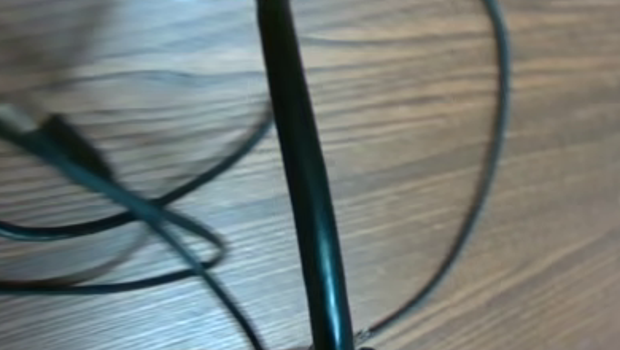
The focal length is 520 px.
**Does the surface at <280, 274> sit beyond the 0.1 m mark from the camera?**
Yes.

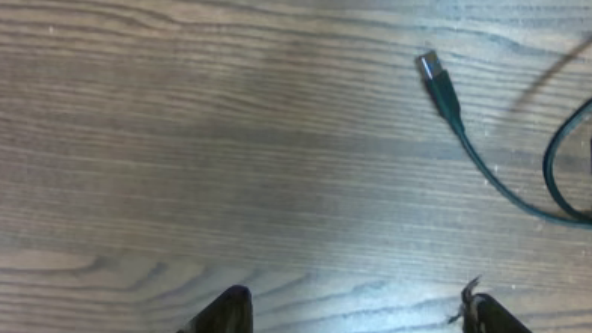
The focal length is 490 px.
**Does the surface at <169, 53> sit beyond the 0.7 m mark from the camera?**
No.

